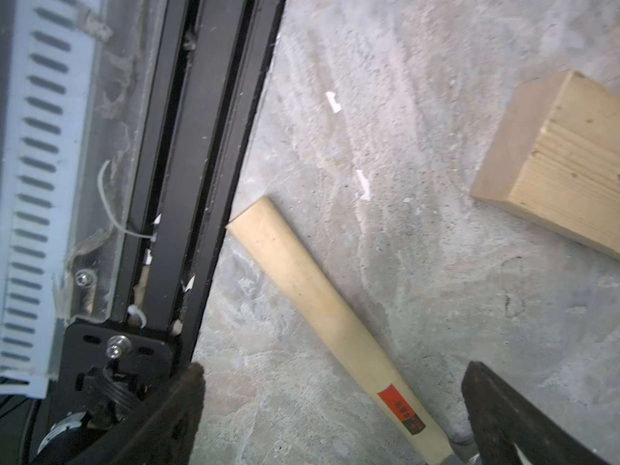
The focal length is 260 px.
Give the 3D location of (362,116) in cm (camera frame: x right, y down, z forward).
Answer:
(3.8, -7.5, 17.9)

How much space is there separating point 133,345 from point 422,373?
23.9 cm

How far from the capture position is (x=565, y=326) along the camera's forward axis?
232 millimetres

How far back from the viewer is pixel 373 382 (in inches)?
8.37

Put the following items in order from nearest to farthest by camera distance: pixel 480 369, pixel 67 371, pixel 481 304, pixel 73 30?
1. pixel 480 369
2. pixel 73 30
3. pixel 67 371
4. pixel 481 304

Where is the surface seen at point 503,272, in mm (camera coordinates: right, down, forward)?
(169, 32, 214)

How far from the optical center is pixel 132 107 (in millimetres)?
169

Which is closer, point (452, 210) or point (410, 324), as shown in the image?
point (452, 210)

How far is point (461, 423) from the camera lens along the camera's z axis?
255mm

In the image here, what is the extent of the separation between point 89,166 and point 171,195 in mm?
47

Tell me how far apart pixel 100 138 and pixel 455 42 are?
23.6cm

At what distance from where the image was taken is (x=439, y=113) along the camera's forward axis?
180mm

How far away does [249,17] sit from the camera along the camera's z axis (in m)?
0.162

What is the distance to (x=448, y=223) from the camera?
7.89 inches

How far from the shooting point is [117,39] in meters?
0.158

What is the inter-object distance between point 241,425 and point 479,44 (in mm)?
340

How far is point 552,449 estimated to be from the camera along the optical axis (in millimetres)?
53

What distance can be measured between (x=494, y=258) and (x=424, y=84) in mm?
144

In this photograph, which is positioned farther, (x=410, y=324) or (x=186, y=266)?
(x=410, y=324)

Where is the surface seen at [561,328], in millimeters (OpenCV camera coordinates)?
(241, 86, 232)

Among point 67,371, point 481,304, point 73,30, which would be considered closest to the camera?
point 73,30

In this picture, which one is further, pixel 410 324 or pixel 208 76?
pixel 410 324

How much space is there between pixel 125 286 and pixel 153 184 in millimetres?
75
